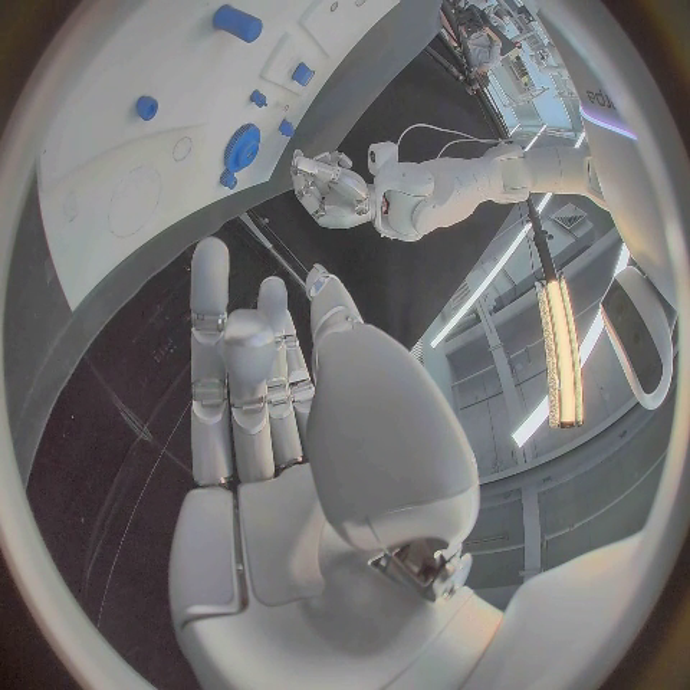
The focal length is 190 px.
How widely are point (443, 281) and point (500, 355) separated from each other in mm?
1414

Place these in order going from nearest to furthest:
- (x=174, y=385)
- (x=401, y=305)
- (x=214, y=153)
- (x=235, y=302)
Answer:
(x=214, y=153) → (x=174, y=385) → (x=235, y=302) → (x=401, y=305)

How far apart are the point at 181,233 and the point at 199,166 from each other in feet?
0.310

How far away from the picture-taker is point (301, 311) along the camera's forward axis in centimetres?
96.0

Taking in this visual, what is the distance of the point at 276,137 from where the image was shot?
25.4cm

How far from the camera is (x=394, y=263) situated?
1.229m

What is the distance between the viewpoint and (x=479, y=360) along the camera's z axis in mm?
2502

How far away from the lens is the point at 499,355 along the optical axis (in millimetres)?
1886

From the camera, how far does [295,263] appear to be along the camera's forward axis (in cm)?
106.9

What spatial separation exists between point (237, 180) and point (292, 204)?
855mm

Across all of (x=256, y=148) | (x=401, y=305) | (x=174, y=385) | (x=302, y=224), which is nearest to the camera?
(x=256, y=148)

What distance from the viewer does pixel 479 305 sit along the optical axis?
7.726ft

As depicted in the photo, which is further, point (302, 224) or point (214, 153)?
point (302, 224)

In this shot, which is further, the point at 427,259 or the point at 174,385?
the point at 427,259

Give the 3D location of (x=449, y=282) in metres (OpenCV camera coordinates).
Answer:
(0.835, -0.378, 1.297)

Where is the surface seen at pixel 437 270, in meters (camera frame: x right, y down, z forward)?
(0.714, -0.427, 1.252)

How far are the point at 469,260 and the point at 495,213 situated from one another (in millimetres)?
369

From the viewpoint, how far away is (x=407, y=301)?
1.374m

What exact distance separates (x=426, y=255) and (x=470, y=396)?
2152 millimetres

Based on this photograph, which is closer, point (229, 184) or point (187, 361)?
point (229, 184)

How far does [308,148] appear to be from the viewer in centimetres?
40.3

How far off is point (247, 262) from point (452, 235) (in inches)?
50.02

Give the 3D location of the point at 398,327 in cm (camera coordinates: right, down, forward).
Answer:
(47.9, -11.4, 149.4)
